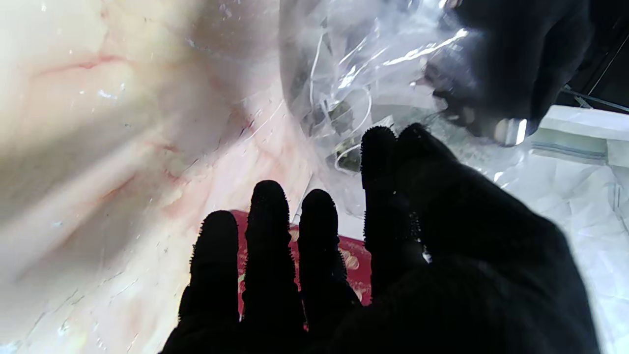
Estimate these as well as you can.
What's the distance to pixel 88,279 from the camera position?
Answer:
Roughly 15.5 centimetres.
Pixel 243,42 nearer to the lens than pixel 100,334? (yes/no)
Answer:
No.
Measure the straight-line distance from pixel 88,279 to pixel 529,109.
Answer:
Roughly 28.5 centimetres.
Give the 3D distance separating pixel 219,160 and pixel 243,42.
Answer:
Roughly 11.6 centimetres.
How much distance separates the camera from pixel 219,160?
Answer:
Roughly 26.6 centimetres.
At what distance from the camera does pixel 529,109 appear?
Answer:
Roughly 16.7 centimetres.
